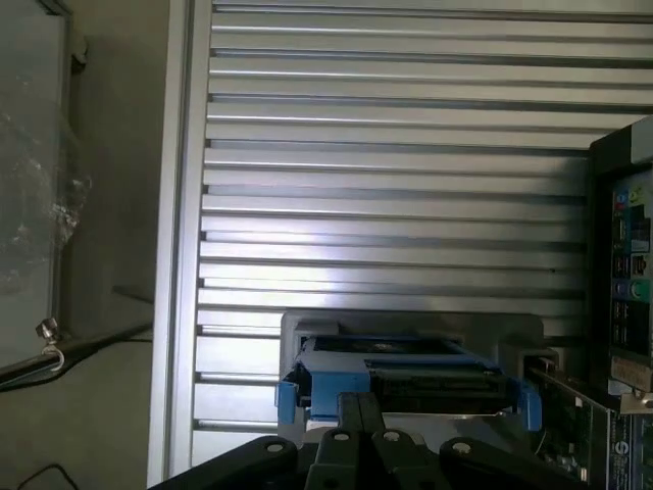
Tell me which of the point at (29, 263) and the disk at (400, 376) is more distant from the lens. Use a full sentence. Given the point at (29, 263) and the disk at (400, 376), the farther one from the lens is the point at (29, 263).
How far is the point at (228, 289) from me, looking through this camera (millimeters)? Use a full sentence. The camera is separated from the point at (228, 289) by 339 millimeters.
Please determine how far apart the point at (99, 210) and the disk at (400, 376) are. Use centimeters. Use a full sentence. In the real scene, the point at (99, 210) and the disk at (400, 376) are separated by 124.4 centimeters, point to point.
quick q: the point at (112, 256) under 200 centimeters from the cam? Yes.
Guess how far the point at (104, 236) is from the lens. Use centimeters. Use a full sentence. Along the camera's viewing axis, the point at (104, 236) is 118.6 centimeters out.
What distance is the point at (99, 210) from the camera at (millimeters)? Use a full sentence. The z-distance from the camera to the point at (99, 210) is 1191 millimeters.
